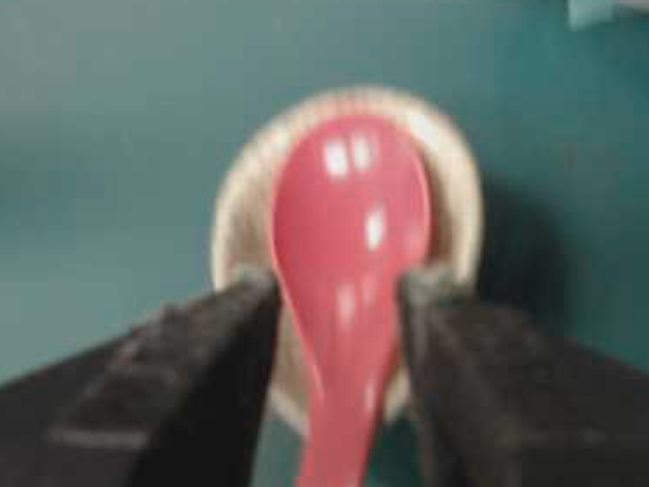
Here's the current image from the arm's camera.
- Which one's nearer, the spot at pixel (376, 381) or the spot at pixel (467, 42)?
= spot at pixel (376, 381)
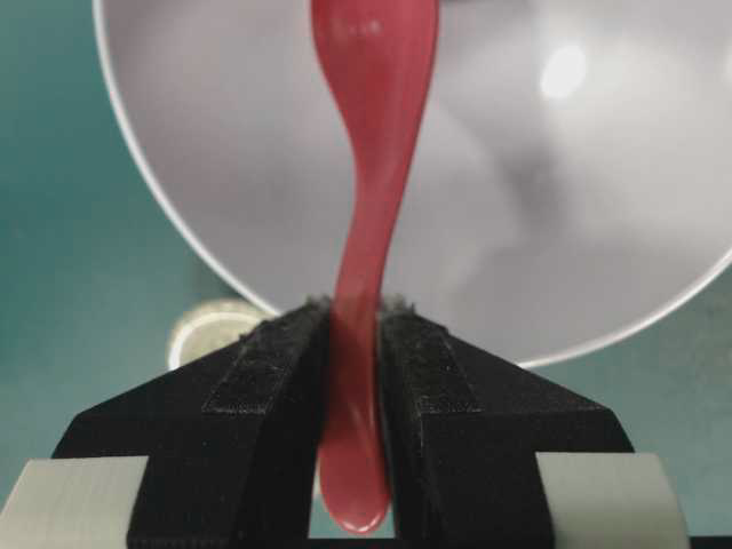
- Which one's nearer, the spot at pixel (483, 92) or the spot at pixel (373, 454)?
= spot at pixel (373, 454)
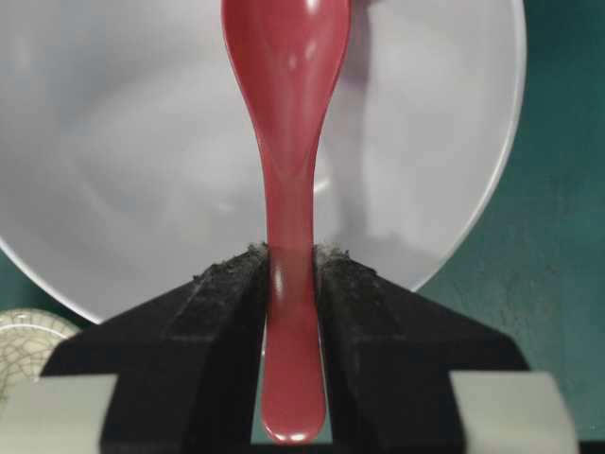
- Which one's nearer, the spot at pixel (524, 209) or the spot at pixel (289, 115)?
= spot at pixel (289, 115)
